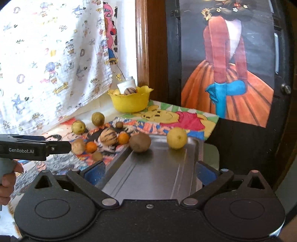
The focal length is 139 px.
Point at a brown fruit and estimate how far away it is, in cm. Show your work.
Location: (140, 142)
Edge pixels: (129, 140), (150, 144)
Span in the image = sqrt((150 - 129)**2 + (144 - 140)**2) = 21 px
Real span ~ 5.5 cm
Depth = focal length * real span / span in the image = 139 * 5.5 / 21 = 36.4 cm
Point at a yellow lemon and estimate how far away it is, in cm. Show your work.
Location: (176, 138)
Edge pixels: (174, 127), (179, 148)
Span in the image = sqrt((179 - 174)**2 + (148 - 127)**2) = 22 px
Real span ~ 5.5 cm
Depth = focal length * real span / span in the image = 139 * 5.5 / 22 = 34.8 cm
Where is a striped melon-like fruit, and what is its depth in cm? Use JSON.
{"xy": [108, 137], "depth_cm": 37.4}
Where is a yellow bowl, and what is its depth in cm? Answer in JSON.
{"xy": [130, 103], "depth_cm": 58.0}
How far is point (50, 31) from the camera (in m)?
0.31
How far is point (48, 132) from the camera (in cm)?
45.4
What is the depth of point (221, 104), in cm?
75.3
